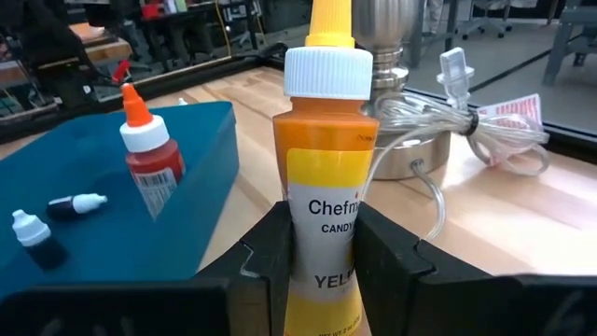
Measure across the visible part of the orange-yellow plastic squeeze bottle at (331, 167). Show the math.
Real size ≈ 2.7 cm
Edge pixels: (279, 170), (369, 165)
Size in the image = √((369 - 279)² + (170 - 165)²) = 90 px
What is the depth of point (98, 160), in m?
0.34
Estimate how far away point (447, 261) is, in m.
0.07
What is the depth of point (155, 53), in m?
3.40
